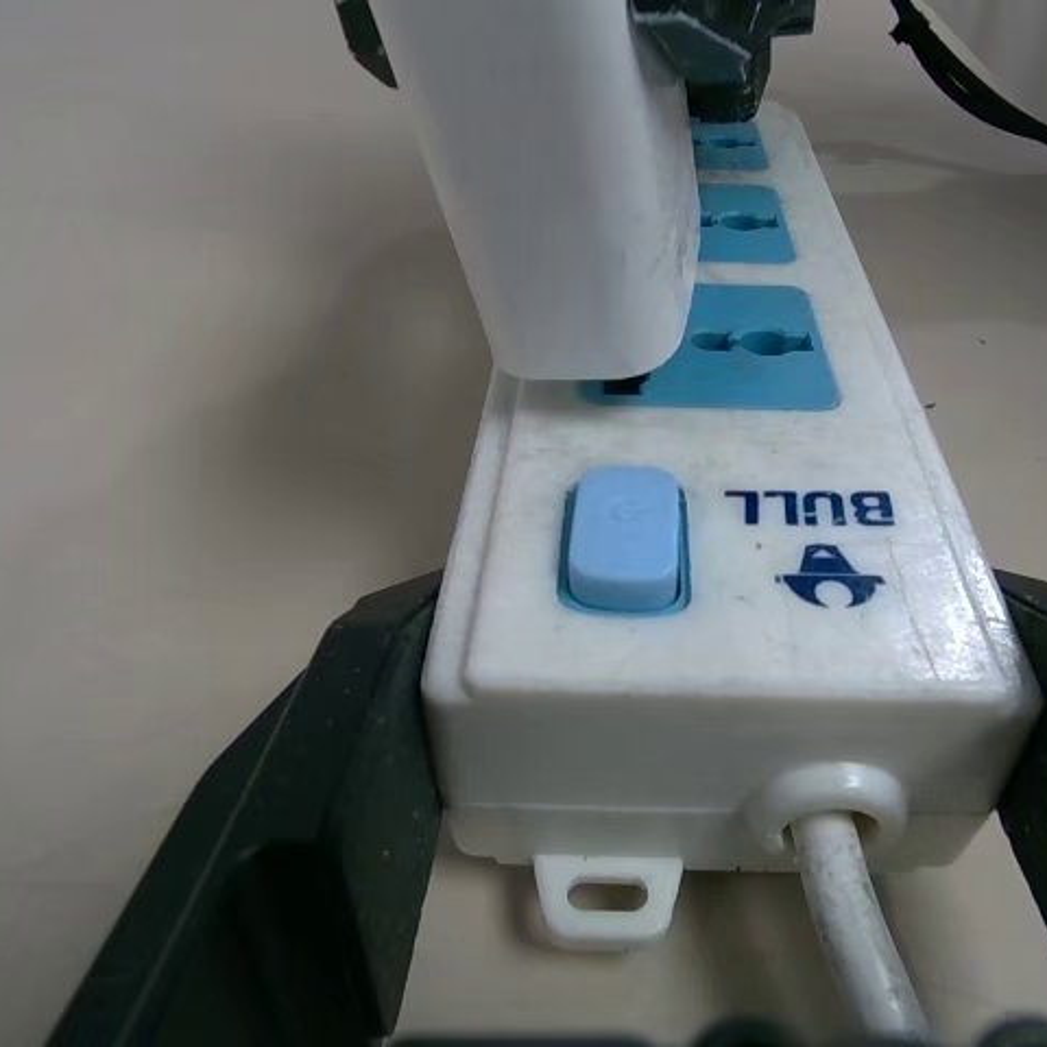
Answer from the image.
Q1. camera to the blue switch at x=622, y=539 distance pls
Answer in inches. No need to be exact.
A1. 3

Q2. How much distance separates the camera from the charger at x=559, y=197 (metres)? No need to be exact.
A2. 0.08

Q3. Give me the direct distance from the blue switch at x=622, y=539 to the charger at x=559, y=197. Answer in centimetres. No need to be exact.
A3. 3

